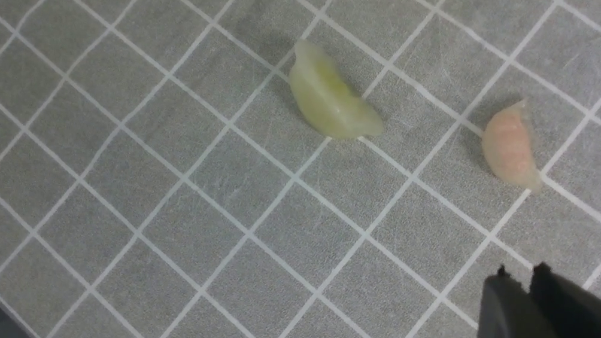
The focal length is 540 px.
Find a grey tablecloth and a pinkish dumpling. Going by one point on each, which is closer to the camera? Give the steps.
Grey tablecloth: at (152, 169), depth ≈ 30.5 cm
Pinkish dumpling: at (508, 148), depth ≈ 26.1 cm
Comparison: 26.1 < 30.5
Answer: pinkish dumpling
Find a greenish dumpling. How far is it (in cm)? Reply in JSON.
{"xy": [331, 103], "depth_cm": 27.5}
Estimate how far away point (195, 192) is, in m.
0.300
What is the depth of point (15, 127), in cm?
32.5
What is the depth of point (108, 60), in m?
0.321
